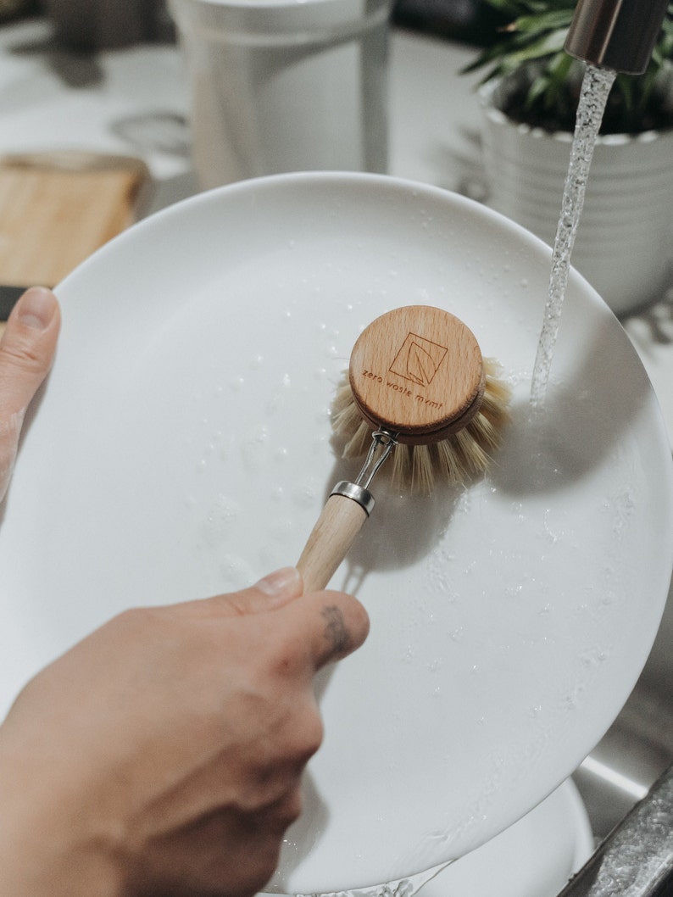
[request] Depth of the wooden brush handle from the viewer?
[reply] 43.7 cm.
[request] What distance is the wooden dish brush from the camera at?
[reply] About 44.7 cm from the camera.
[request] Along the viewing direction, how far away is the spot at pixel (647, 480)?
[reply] Roughly 45.9 cm from the viewpoint.
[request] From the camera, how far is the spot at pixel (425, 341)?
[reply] Depth: 46.0 cm.
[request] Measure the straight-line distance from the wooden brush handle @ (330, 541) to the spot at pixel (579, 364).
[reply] About 12.9 cm, straight-line.
